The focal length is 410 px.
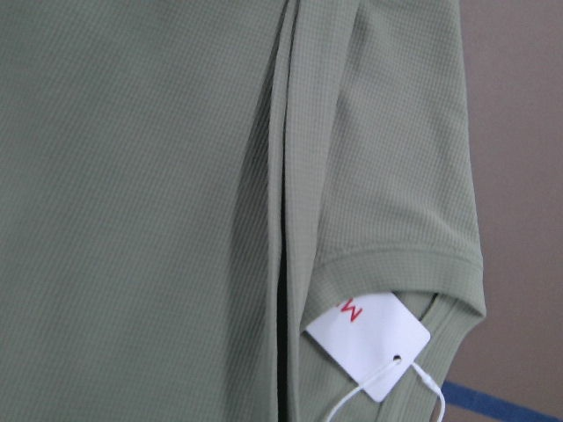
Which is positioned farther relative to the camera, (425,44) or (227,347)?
(425,44)

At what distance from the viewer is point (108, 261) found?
168 mm

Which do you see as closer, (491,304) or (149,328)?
(149,328)

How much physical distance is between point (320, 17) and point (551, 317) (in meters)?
0.19

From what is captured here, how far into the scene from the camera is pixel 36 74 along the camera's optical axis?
0.563 feet

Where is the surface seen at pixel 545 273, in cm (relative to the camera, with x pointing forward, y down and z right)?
(21.2, 3.4, 13.8)

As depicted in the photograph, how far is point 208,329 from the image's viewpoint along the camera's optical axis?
0.558 feet

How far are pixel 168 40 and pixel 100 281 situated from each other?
111mm

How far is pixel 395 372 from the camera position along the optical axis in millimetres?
183

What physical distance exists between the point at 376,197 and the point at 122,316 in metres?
0.12

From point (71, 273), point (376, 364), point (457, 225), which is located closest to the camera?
point (71, 273)

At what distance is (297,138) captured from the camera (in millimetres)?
185

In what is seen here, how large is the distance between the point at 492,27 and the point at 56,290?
0.832ft

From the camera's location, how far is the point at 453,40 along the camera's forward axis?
218mm

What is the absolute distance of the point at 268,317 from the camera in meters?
0.16

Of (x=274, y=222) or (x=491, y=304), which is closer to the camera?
(x=274, y=222)

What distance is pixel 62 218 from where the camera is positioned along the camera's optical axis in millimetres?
166

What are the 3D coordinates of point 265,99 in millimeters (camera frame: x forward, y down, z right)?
(191, -52, -8)

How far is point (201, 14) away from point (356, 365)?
0.577ft

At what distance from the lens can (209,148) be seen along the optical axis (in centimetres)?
18.3

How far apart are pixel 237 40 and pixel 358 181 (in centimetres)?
8.8

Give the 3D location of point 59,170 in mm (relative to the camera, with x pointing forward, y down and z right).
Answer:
(168, -16, -92)

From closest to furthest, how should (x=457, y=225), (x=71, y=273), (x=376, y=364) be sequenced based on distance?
(x=71, y=273) < (x=376, y=364) < (x=457, y=225)
